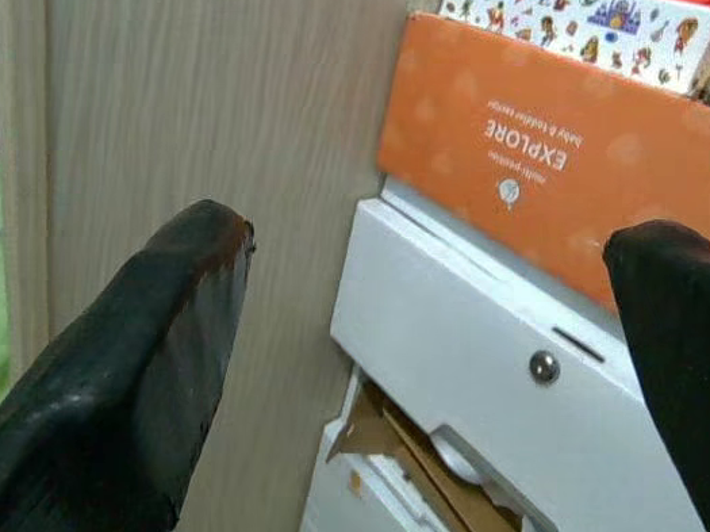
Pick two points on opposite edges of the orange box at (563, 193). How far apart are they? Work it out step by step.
Actual span ~ 12.5 cm
Endpoints: (539, 267), (604, 72)
Span in pixels = sqrt((604 - 539)**2 + (267 - 72)**2) = 206 px
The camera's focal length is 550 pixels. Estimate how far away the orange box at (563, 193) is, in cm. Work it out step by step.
Distance = focal length * actual span / span in pixels = 550 * 12.5 / 206 = 33.4 cm
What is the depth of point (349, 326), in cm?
47.3
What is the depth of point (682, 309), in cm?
7.7
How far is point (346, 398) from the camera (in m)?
0.54
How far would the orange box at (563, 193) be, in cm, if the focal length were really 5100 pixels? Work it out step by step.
Distance = focal length * actual span / span in pixels = 5100 * 12.5 / 206 = 309.5 cm
